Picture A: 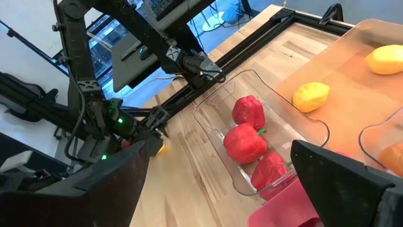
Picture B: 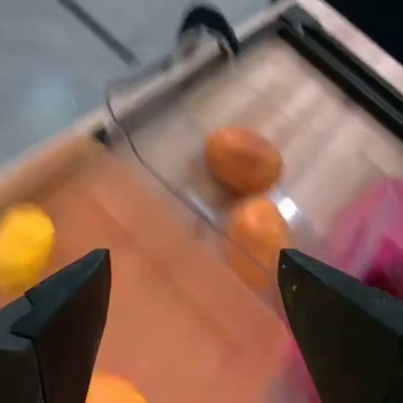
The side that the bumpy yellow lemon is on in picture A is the right.
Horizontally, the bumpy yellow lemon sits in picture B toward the left.
